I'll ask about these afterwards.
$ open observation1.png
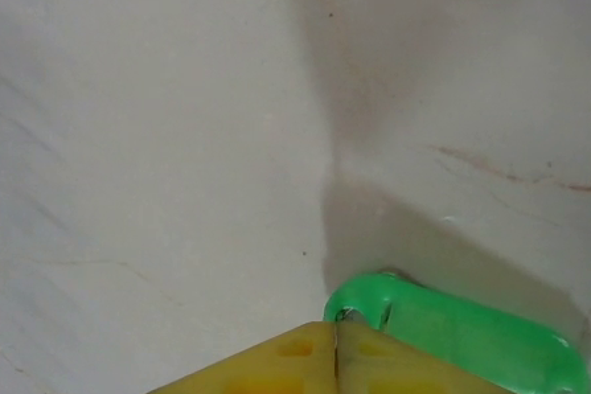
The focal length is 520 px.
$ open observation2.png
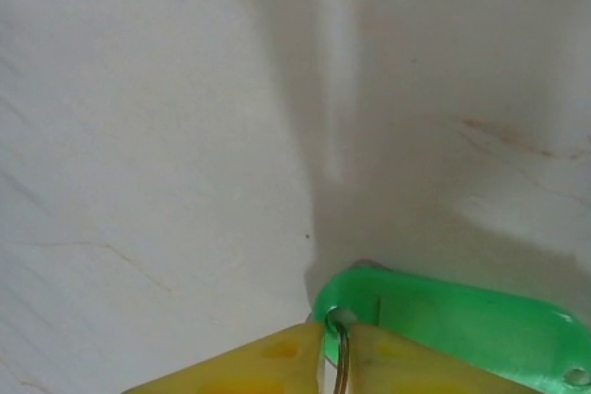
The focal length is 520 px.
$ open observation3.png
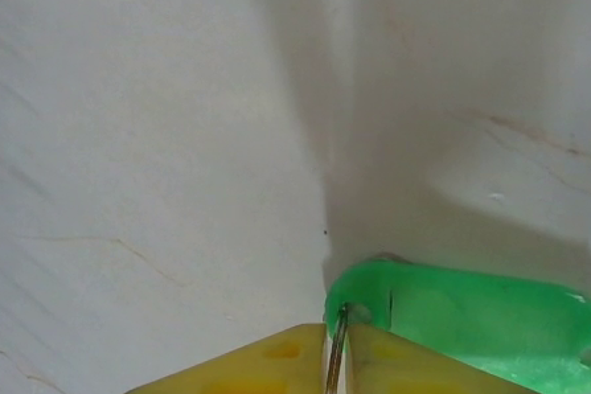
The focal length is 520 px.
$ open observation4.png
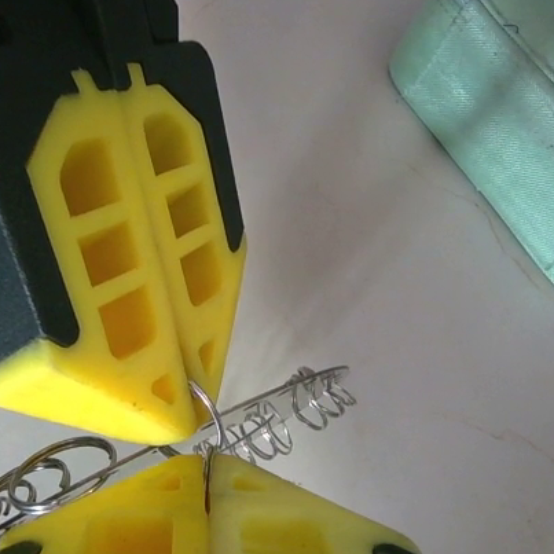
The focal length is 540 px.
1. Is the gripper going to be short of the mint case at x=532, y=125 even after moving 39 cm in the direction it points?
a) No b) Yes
a
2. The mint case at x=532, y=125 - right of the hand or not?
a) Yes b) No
a
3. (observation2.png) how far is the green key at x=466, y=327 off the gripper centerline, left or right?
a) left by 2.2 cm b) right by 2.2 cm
b
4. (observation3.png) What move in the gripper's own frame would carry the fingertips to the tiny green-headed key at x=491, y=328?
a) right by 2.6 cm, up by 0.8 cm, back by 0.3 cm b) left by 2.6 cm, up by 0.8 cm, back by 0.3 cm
a
